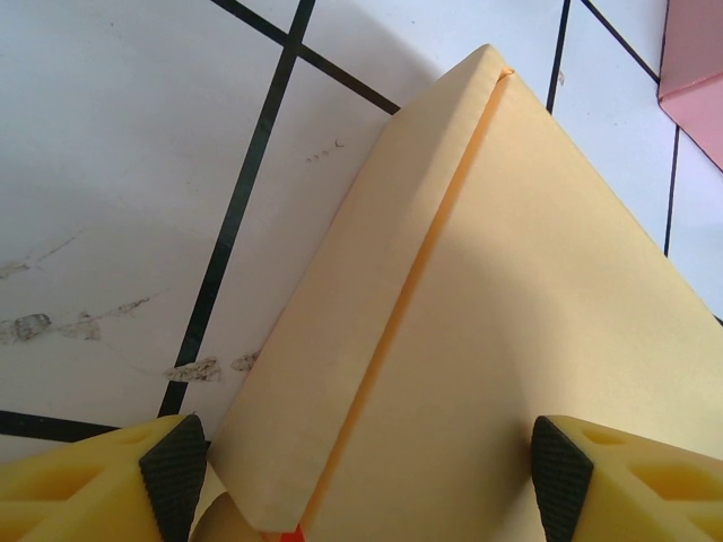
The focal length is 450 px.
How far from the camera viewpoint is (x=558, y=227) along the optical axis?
102 mm

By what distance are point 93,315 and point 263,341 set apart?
36 millimetres

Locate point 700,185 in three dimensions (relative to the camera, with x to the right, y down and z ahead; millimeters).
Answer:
(186, -48, 241)

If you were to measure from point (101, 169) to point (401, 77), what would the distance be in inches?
3.42

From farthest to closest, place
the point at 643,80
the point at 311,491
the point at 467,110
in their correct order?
the point at 643,80, the point at 467,110, the point at 311,491

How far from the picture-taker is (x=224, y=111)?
0.342 feet

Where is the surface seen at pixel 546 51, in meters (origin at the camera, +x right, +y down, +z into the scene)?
(0.073, -0.087, 0.173)

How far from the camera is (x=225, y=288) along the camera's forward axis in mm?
102

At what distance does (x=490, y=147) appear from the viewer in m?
0.09

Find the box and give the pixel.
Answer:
[497,294]

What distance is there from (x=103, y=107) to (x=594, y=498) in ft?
0.38

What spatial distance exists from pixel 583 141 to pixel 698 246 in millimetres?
109

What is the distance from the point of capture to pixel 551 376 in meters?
0.10

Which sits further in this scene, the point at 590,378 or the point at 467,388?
the point at 590,378

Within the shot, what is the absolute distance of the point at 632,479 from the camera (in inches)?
2.55

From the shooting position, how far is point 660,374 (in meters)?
0.12

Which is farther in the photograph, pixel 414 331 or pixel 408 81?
pixel 408 81

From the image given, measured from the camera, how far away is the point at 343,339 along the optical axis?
0.245ft
